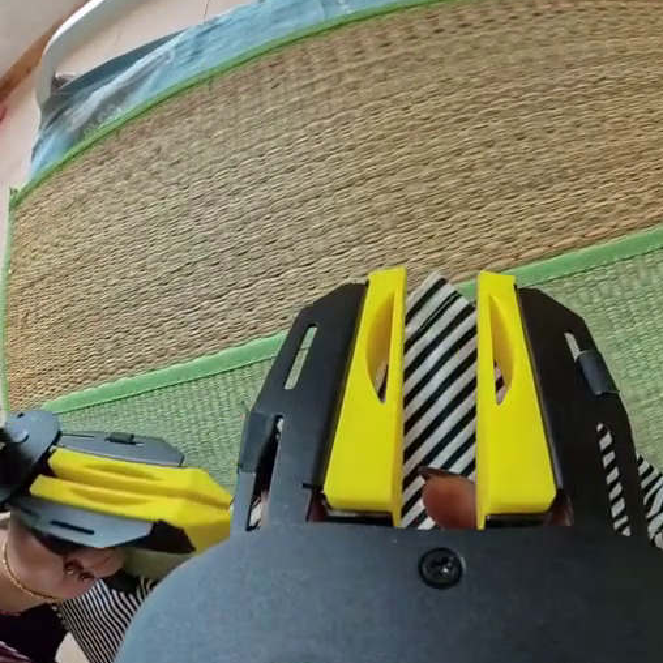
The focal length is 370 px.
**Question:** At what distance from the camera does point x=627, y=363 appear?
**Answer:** 160 mm

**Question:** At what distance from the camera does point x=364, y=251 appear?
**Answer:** 221 mm

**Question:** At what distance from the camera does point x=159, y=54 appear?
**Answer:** 321 mm

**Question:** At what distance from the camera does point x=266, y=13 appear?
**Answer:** 283 mm

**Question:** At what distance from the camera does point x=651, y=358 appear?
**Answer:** 154 mm

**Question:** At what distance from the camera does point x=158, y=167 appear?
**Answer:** 290 mm

